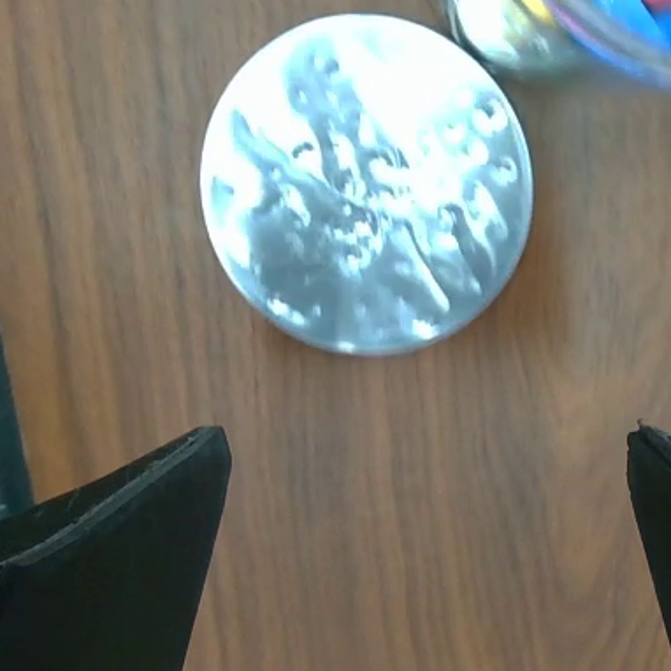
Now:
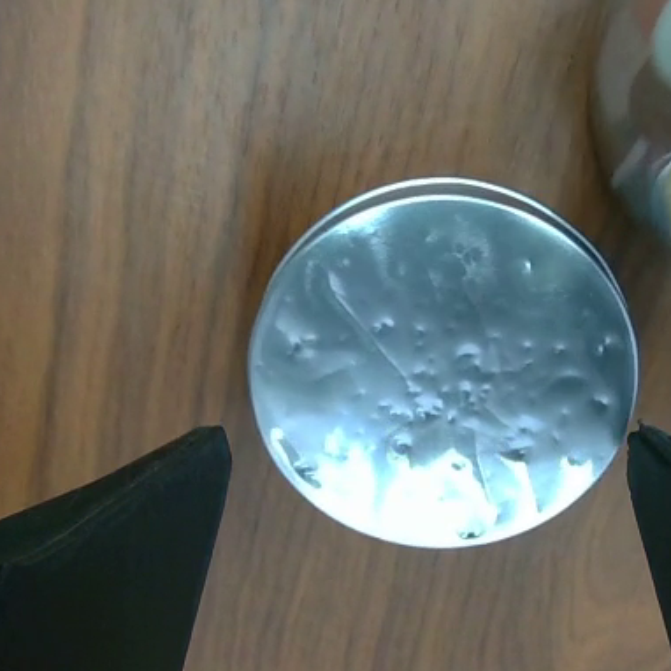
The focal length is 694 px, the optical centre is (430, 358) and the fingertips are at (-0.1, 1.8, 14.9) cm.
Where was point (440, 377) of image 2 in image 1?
[363, 184]
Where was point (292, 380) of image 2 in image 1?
[245, 222]
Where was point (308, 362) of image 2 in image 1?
[252, 202]
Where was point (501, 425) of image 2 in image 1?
[427, 213]
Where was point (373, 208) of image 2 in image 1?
[267, 52]
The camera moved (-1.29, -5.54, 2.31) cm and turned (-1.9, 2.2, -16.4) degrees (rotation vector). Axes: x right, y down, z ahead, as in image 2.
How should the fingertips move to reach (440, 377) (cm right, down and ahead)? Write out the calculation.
In image 1: (363, 184)
Lens distortion: small
With the camera's turn undone = (363, 184) rotated by (1.9, -2.2, 16.4) degrees = (392, 143)
Shift in y = 143 - 377 = -234 px
Pixels from centre = 143 - 358 = -215 px
Depth = (focal length × move down - pixels from centre × move ahead) / shift = (694 × (-5.54) - (-215) × 2.31) / (-234) = (-3844.76 - (-496.65)) / (-234) = -3348.11 / (-234) = 14.3 cm
Right of the camera = (x - centre x) × depth / focal length = (440 - 430) × 14.3 / 694 = 0.2 cm
Down from the camera = (y - centre y) × depth / focal length = (377 - 358) × 14.3 / 694 = 0.4 cm
Offset = (right, down, depth) - fingertips = (0.2, 0.4, 14.3) - (-0.1, 1.8, 14.9) = (0.3, -1.4, -0.6) cm
Is that point where the fingertips would close? maybe
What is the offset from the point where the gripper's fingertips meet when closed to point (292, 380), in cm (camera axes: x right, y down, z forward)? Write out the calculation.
In image 1: (245, 222)
Lens distortion: small
With the camera's turn undone = (245, 222) rotated by (1.9, -2.2, 16.4) degrees = (265, 145)
Shift in y = 145 - 380 = -235 px
Pixels from centre = 145 - 358 = -213 px
Depth = (focal length × move down - pixels from centre × move ahead) / shift = (694 × (-5.54) - (-213) × 2.31) / (-235) = (-3844.76 - (-492.03)) / (-235) = -3352.73 / (-235) = 14.3 cm
Right of the camera = (x - centre x) × depth / focal length = (292 - 430) × 14.3 / 694 = -2.8 cm
Down from the camera = (y - centre y) × depth / focal length = (380 - 358) × 14.3 / 694 = 0.5 cm
Offset = (right, down, depth) - fingertips = (-2.8, 0.5, 14.3) - (-0.1, 1.8, 14.9) = (-2.7, -1.3, -0.6) cm
Is that point where the fingertips would close? maybe
